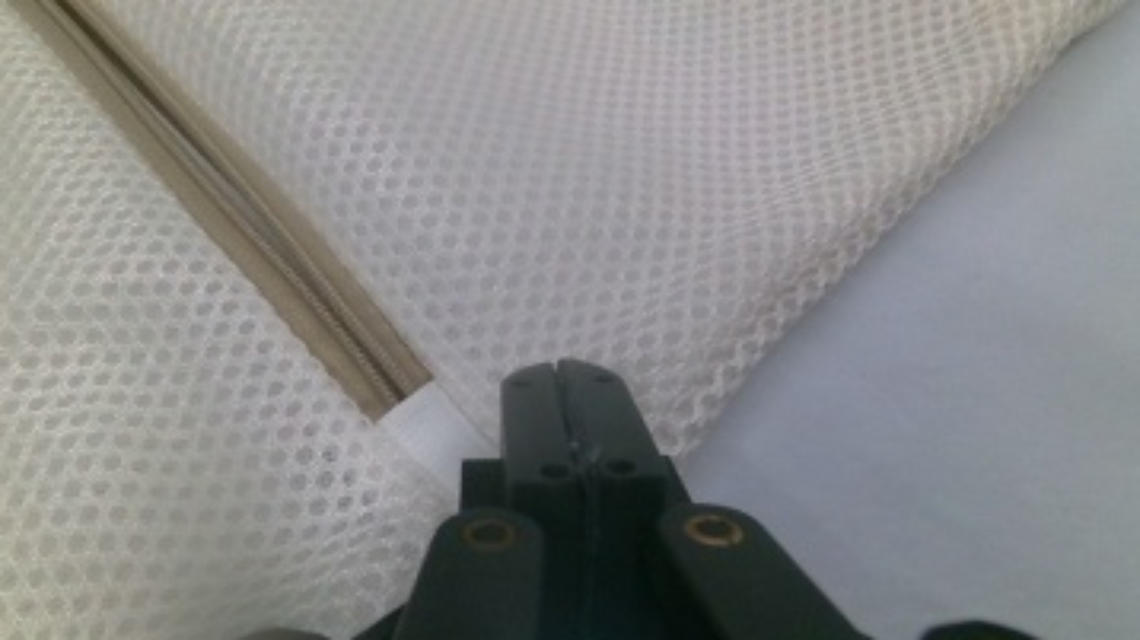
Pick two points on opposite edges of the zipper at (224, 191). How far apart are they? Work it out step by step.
Real size ≈ 1.5 cm
Edge pixels: (194, 218), (257, 164)
Size in the image = √((257 - 194)² + (218 - 164)²) = 83 px
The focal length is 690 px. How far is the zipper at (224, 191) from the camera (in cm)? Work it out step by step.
Distance from the camera = focal length · real size / size in the image = 690 · 1.5 / 83 = 12.5 cm
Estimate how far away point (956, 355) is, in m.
0.13
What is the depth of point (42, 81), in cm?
14.9
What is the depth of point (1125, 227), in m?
0.14
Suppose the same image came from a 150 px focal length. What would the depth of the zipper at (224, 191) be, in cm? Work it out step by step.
Distance from the camera = focal length · real size / size in the image = 150 · 1.5 / 83 = 2.7 cm
